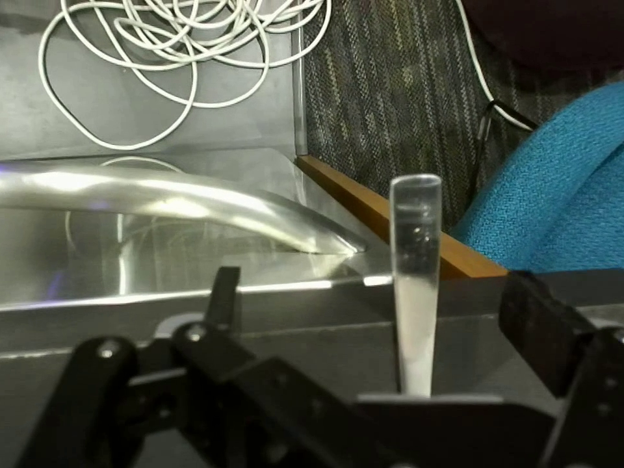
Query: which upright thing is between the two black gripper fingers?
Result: a clear, rod-like piece
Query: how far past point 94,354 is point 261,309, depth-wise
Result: About 9.0 centimetres further away.
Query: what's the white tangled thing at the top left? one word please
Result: cable
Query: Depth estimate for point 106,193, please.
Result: Close to 23.2 centimetres.
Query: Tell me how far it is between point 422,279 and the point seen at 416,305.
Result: It comes to 1.0 centimetres.
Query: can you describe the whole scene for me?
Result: a black gripper is at the bottom of the view, with a clear upright piece between its fingers. behind it there's a shiny curved metal bar, a loose pile of white cord on a grey surface, and a strip of wood. on the right you can see striped dark carpet and part of something covered in blue fabric.
